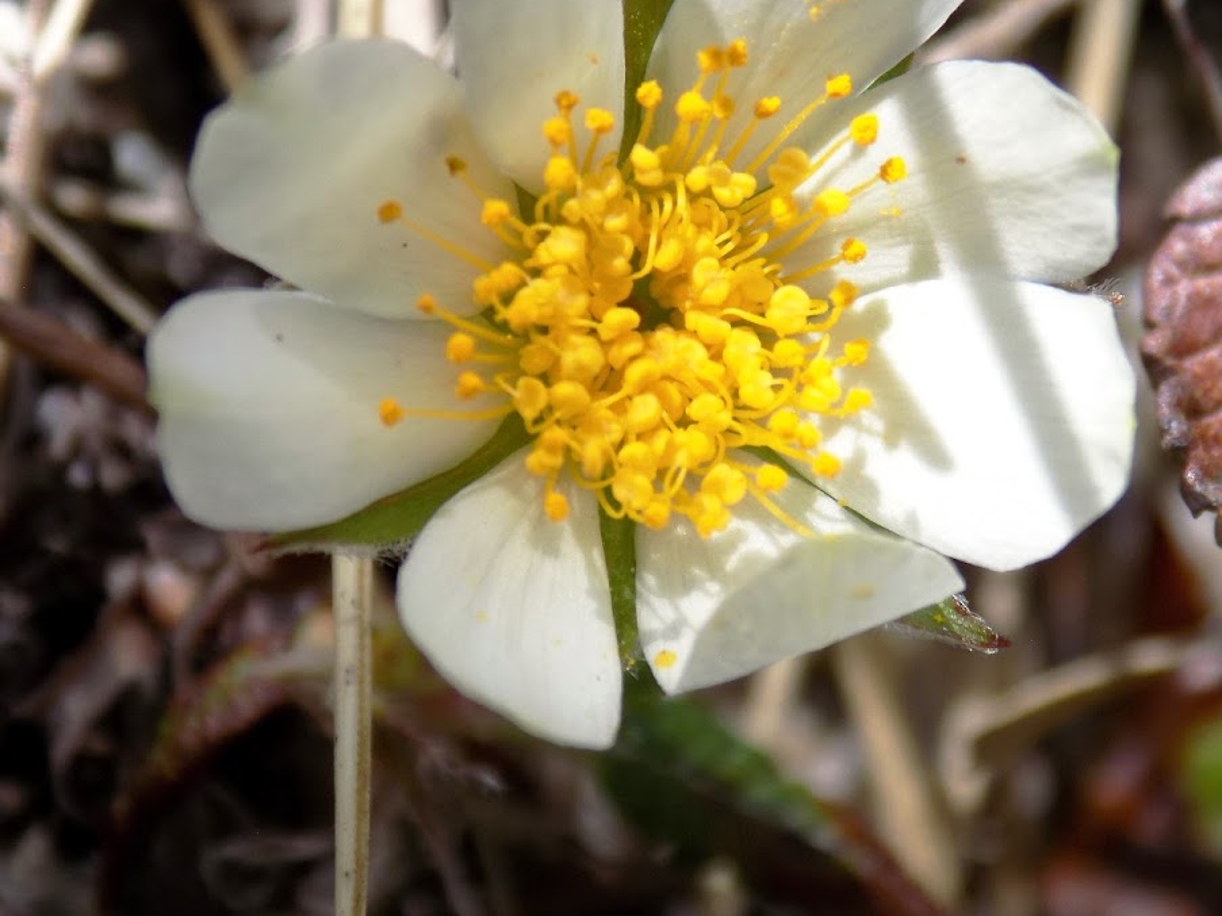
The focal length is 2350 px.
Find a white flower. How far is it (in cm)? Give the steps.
Position in the image: (667, 288)
Opposite edges: (164, 418), (1114, 167)
Span in the image = √((1114 − 164)² + (418 − 167)²) = 983 px
Real span ≈ 2.7 cm
Distance from the camera = focal length × real span ÷ span in the image = 2350 × 2.7 ÷ 983 = 6.5 cm
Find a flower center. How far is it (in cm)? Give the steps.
Position in the image: (666, 309)
Opposite edges: (602, 504), (744, 46)
Span in the image = √((744 − 602)² + (504 − 46)²) = 480 px
Real span ≈ 1.4 cm
Distance from the camera = focal length × real span ÷ span in the image = 2350 × 1.4 ÷ 480 = 6.9 cm
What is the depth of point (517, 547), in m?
0.064
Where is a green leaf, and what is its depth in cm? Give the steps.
Position in the image: (746, 812)
Opposite edges: (619, 738), (937, 909)
Span in the image = √((937 − 619)² + (909 − 738)²) = 361 px
Real span ≈ 1.2 cm
Distance from the camera = focal length × real span ÷ span in the image = 2350 × 1.2 ÷ 361 = 7.8 cm
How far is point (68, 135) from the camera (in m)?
0.081
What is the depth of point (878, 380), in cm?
6.7
